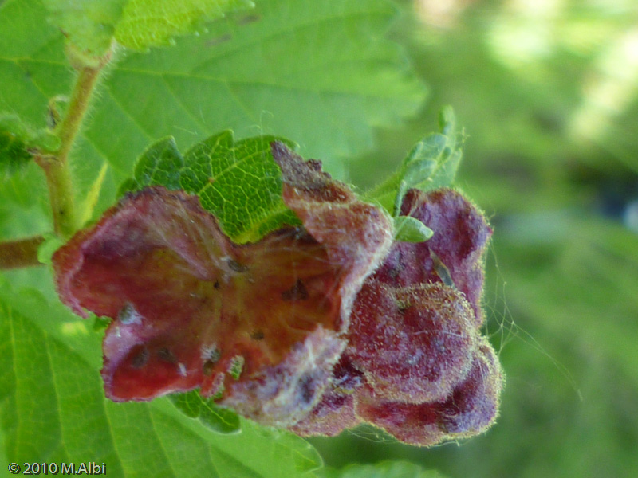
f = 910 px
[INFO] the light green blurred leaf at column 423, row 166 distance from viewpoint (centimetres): 9.4
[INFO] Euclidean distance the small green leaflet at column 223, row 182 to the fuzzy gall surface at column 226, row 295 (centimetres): 1.4
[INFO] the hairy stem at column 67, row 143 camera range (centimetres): 9.7
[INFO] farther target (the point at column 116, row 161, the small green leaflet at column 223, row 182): point at column 116, row 161
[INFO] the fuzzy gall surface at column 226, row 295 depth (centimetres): 8.9
